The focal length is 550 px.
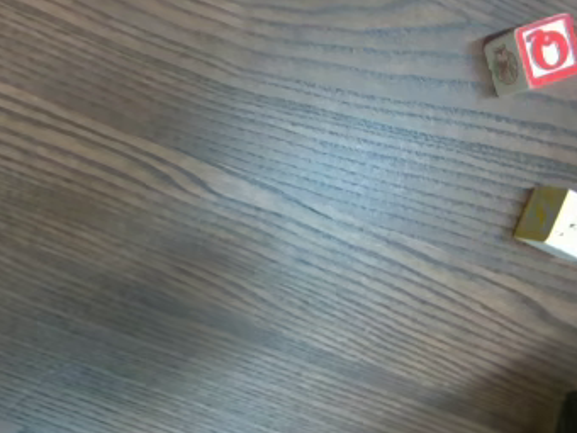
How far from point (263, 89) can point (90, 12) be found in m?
0.09

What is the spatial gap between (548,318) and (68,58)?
0.29 m

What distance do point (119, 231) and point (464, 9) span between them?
215 millimetres

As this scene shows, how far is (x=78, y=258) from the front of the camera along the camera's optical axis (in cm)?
27.4

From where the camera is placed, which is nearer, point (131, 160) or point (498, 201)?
point (131, 160)

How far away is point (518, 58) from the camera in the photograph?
10.78 inches

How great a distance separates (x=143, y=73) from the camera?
27.4cm

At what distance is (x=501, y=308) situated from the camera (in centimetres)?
31.2

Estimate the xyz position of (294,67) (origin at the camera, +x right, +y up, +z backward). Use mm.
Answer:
(3, 77, -286)

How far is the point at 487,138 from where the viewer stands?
30.4 centimetres

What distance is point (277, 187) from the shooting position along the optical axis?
0.945ft

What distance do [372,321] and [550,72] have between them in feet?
0.50

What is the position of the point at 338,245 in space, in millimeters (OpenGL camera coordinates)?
(26, -15, -295)

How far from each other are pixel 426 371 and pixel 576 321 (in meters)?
0.09

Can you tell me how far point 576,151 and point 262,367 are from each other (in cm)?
20.9

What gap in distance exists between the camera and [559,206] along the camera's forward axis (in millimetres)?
283

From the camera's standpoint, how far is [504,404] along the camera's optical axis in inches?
12.43

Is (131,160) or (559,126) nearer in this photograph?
(131,160)

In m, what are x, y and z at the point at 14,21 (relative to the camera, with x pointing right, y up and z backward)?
(-0.135, 0.096, -0.263)

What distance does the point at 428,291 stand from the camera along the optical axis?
30.4 cm
